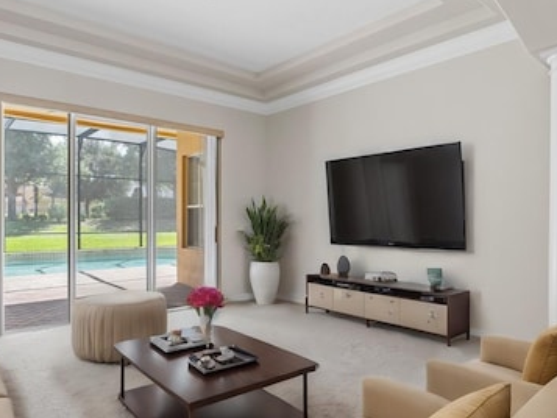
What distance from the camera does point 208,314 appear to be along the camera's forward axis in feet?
9.34

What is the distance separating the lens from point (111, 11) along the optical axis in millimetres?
4525

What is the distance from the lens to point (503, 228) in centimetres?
414

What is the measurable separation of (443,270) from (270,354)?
2.60m

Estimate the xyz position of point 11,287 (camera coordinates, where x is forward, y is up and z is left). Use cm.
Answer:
(662, -112, 370)

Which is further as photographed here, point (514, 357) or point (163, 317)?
point (163, 317)

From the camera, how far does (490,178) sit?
4.26 meters

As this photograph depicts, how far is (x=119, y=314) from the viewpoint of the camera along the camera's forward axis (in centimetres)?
377

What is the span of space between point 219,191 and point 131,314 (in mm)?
2921

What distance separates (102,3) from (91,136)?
5.98 feet

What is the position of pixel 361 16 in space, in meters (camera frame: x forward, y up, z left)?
(4.43, 1.86, -0.82)

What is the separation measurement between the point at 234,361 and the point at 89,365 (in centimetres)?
173

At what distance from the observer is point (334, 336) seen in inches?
177

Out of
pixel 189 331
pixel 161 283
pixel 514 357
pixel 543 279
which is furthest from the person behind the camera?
pixel 161 283

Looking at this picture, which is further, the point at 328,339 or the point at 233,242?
the point at 233,242

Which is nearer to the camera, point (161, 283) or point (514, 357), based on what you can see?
point (514, 357)

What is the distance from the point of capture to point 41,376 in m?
3.51

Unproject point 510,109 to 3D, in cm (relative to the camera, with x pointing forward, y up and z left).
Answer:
(410, 92, -218)

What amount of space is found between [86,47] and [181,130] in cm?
146

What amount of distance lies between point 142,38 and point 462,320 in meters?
4.47

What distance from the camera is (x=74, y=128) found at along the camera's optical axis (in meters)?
5.46

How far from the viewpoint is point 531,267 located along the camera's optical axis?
394 centimetres

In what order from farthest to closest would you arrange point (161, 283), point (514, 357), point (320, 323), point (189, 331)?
point (161, 283) > point (320, 323) > point (189, 331) > point (514, 357)
